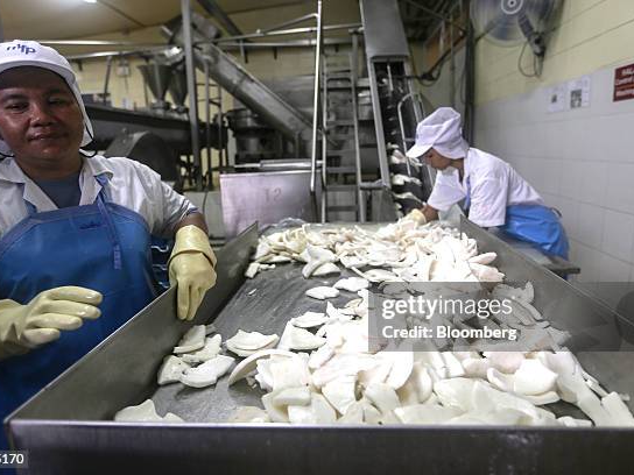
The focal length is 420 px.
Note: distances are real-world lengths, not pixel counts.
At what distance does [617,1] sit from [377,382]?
2678 millimetres

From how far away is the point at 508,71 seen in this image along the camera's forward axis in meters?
3.91

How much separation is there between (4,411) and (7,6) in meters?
6.21

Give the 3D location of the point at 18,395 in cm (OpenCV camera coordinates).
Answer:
(-79, 42, 108)

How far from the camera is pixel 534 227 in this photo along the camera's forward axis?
2372 millimetres

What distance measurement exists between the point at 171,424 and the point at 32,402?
0.22m

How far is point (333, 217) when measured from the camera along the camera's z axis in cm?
367

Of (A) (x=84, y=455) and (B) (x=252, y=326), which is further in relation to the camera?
(B) (x=252, y=326)

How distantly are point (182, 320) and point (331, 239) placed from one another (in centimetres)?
99

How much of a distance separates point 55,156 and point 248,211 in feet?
7.29

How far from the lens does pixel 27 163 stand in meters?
1.16

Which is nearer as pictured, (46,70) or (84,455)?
(84,455)

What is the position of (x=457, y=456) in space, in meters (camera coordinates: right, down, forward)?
(0.19, 0.29, 0.56)

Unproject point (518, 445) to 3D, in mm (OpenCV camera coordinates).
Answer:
(264, 274, 556)

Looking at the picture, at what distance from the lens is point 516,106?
147 inches

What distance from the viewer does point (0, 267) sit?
3.44ft

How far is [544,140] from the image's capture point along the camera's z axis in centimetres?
325

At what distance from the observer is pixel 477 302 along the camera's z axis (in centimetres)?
125

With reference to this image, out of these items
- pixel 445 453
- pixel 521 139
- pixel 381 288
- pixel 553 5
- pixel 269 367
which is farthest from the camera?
pixel 521 139

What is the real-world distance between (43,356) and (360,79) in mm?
4427

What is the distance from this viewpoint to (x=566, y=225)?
2.99 m

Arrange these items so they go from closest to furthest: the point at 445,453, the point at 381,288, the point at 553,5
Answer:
1. the point at 445,453
2. the point at 381,288
3. the point at 553,5

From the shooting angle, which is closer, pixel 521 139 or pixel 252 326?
pixel 252 326
